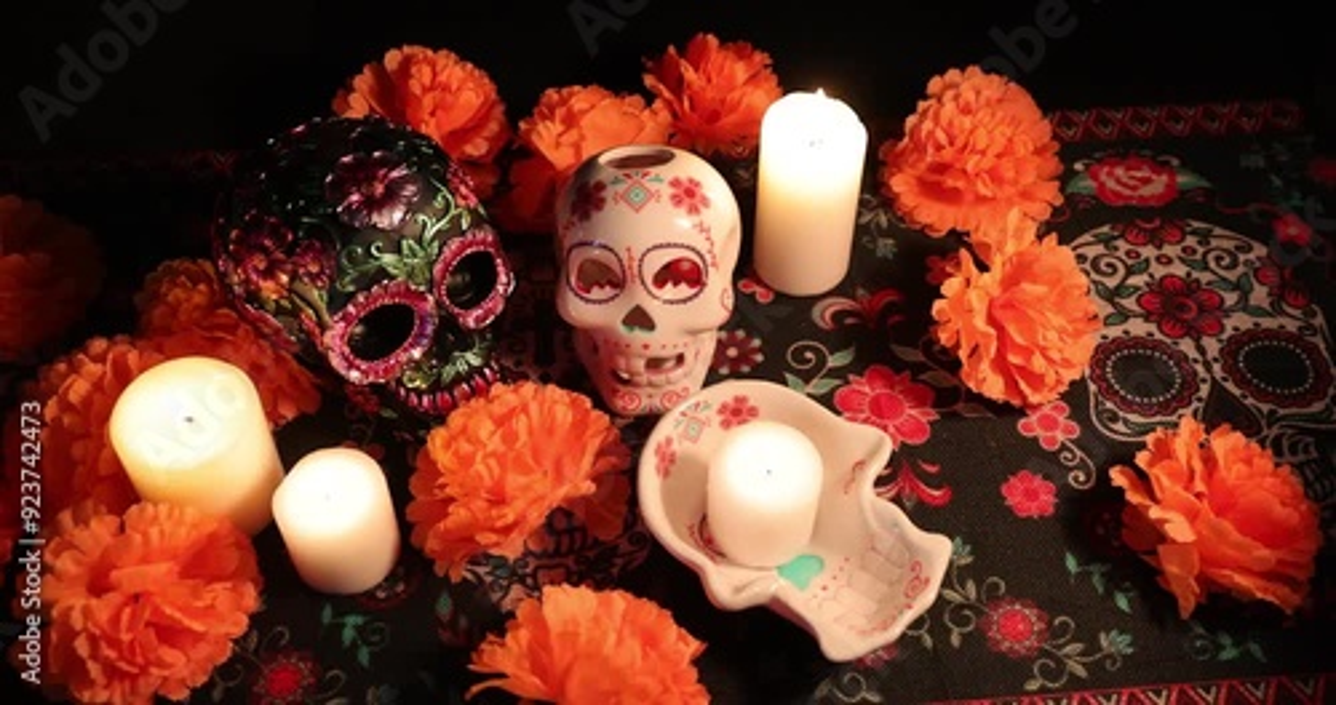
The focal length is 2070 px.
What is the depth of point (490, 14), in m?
1.167
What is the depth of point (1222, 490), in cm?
99.7
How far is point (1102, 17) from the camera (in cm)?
120.9
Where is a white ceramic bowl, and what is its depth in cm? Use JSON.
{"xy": [845, 535], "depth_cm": 100.6}
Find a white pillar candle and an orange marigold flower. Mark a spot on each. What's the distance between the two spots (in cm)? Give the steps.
White pillar candle: pixel (808, 193), depth ≈ 107.1 cm
Orange marigold flower: pixel (514, 474), depth ≈ 98.0 cm
Offset across the image ≈ 20.2 cm
Depth offset = 107.1 - 98.0 = 9.1 cm
Straight-line distance = √(offset across the image² + depth offset²) = √(20.2² + 9.1²) = 22.2 cm
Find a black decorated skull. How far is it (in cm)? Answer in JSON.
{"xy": [367, 260], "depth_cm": 95.8}
